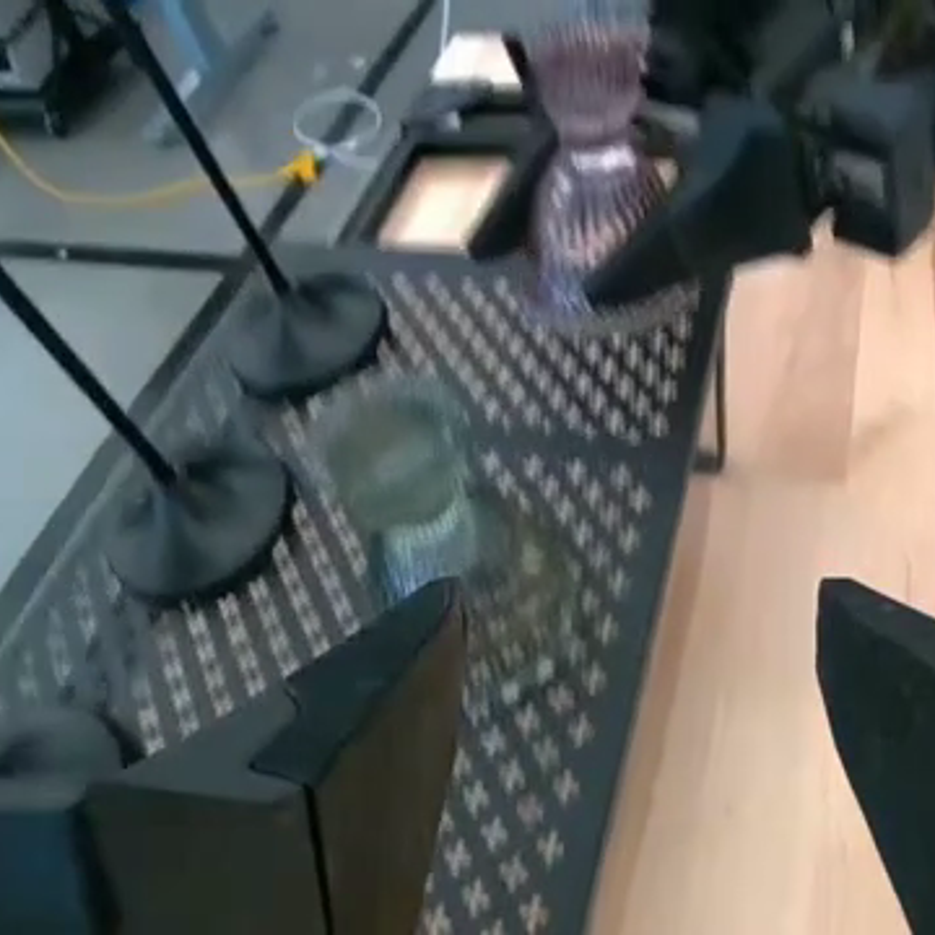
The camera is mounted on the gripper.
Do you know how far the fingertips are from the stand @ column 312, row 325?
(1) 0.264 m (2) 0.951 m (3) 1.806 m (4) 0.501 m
1

